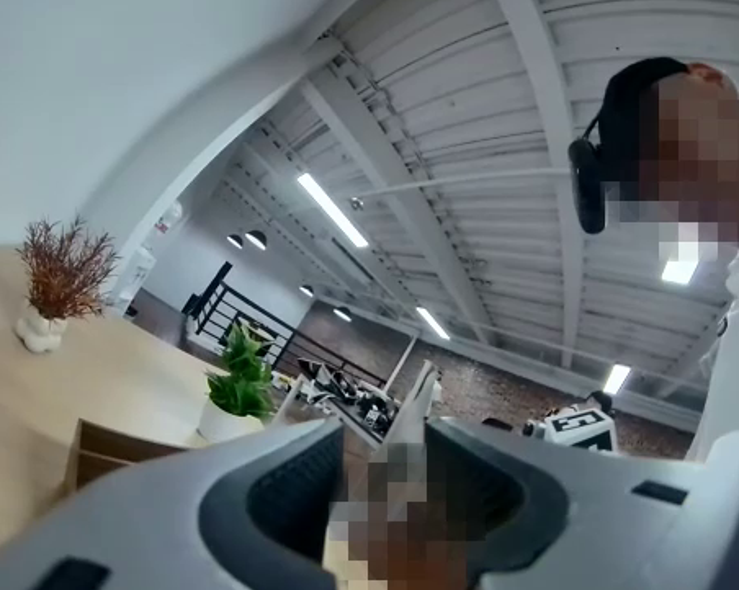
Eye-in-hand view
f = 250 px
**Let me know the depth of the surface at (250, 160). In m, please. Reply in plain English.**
Maybe 3.71 m.

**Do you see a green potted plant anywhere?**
Yes.

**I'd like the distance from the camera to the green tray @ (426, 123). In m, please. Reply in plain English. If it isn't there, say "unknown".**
unknown

